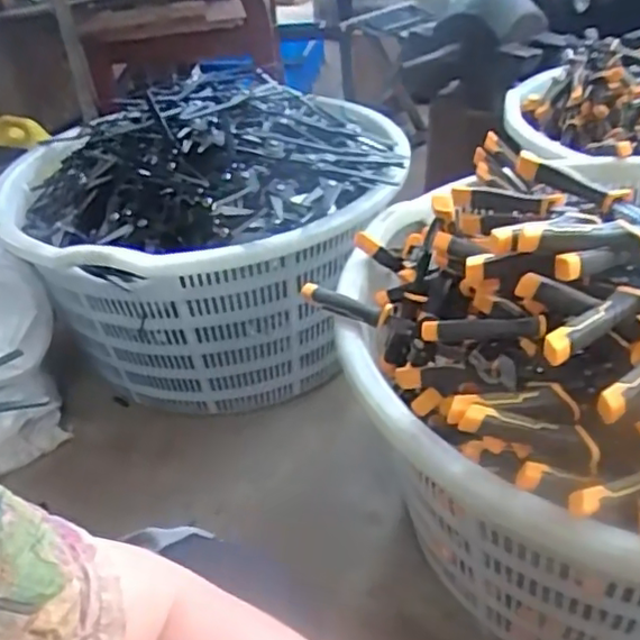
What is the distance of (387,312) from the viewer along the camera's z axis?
0.668 metres

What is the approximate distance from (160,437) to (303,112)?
57.7 centimetres

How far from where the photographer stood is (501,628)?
0.692 metres

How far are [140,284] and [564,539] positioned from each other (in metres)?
0.607

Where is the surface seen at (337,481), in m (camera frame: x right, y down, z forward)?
(0.024, 0.227, 0.972)

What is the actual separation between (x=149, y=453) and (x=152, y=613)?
0.816 metres

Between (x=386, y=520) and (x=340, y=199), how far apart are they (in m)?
0.434

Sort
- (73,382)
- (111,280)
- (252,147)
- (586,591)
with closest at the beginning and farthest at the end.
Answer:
(586,591) → (111,280) → (252,147) → (73,382)

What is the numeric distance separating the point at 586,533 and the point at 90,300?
0.724 m

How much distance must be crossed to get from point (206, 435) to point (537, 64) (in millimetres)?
1010

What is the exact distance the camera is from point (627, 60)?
1.197 m

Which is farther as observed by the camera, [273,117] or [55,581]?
[273,117]

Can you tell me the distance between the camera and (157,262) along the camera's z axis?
0.854m

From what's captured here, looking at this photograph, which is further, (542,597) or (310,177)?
(310,177)

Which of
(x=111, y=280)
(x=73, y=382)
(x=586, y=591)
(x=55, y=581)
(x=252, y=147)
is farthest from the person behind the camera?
(x=73, y=382)

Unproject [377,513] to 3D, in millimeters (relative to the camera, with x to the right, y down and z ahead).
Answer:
(78, 260, 926)

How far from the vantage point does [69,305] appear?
101.4 cm

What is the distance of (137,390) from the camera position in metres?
1.070

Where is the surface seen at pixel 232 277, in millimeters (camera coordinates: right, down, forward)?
(-112, -54, 895)

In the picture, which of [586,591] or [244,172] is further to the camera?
[244,172]

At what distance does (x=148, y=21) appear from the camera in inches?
64.42

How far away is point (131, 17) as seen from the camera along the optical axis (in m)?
1.637

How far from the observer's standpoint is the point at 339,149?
1.017 m
